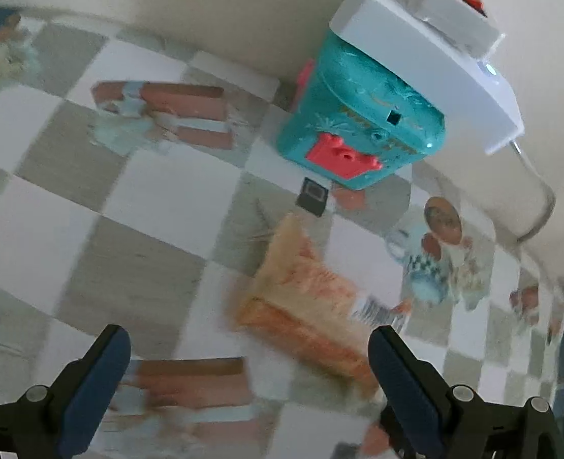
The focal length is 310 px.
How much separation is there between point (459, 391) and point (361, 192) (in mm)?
169

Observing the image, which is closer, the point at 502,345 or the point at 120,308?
the point at 120,308

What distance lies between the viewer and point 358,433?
0.167 metres

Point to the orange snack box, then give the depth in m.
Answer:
(300,300), 0.143 m

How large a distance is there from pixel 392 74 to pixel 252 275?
0.132m

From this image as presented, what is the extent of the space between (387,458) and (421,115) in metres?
0.220

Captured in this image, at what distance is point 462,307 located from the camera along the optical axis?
0.775ft

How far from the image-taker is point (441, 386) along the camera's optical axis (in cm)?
7.4

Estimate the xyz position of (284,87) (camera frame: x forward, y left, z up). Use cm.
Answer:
(22.5, -0.4, 10.9)

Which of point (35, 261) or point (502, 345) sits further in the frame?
point (502, 345)

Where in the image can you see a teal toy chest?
(355, 117)

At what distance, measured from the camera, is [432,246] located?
0.783 ft

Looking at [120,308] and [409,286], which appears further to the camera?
[409,286]

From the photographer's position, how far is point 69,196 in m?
0.143

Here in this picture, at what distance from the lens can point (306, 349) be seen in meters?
0.147

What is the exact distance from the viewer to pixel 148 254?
15.3 cm

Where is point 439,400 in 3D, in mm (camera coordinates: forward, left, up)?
(68, -44, -45)

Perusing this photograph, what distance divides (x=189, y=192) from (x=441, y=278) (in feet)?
0.672

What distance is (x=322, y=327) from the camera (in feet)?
0.469
